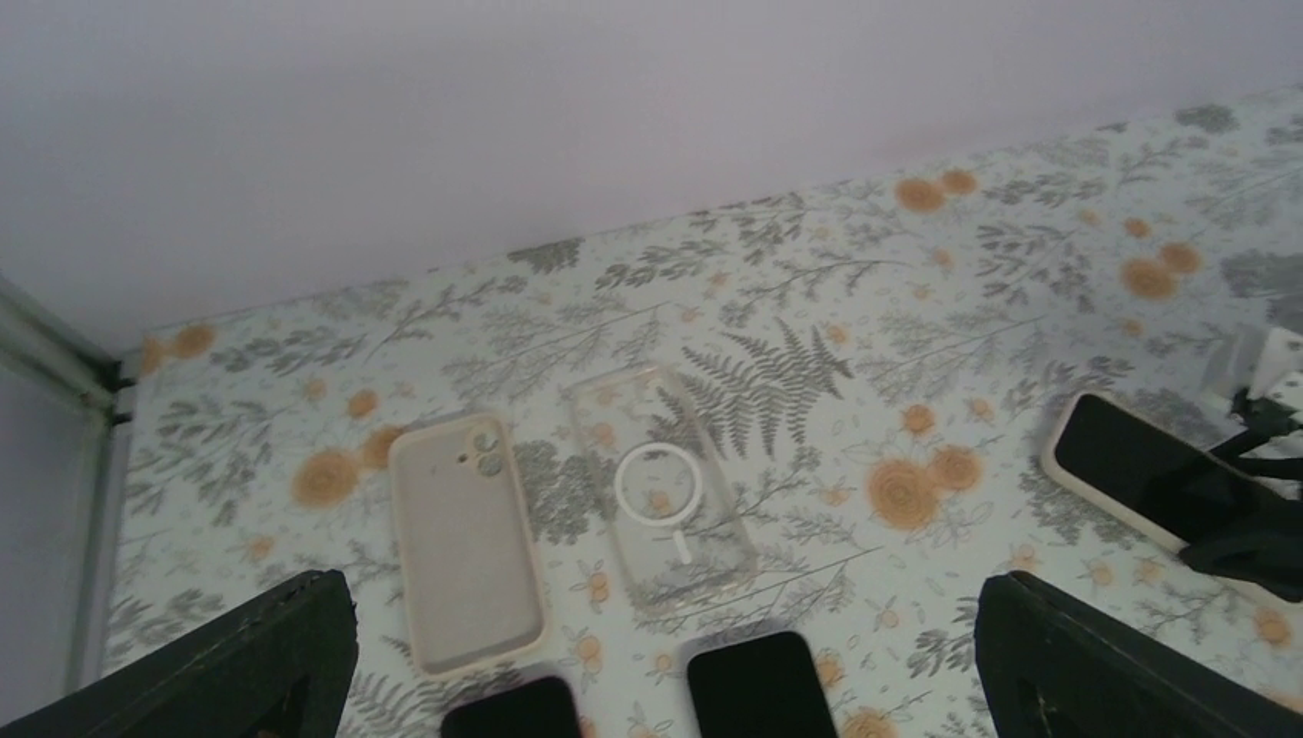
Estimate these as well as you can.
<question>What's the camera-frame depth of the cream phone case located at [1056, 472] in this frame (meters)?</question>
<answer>The cream phone case located at [1056, 472] sits about 0.421 meters away.</answer>
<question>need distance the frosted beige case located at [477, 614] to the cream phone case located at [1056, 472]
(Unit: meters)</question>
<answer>roughly 0.368 meters</answer>
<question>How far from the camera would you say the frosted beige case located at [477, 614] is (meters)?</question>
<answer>Around 0.379 meters.</answer>
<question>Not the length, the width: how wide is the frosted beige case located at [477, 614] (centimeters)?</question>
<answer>The frosted beige case located at [477, 614]: about 7.6 centimeters.</answer>
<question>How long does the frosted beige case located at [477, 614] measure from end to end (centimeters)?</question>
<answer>I'd say 15.1 centimeters.</answer>
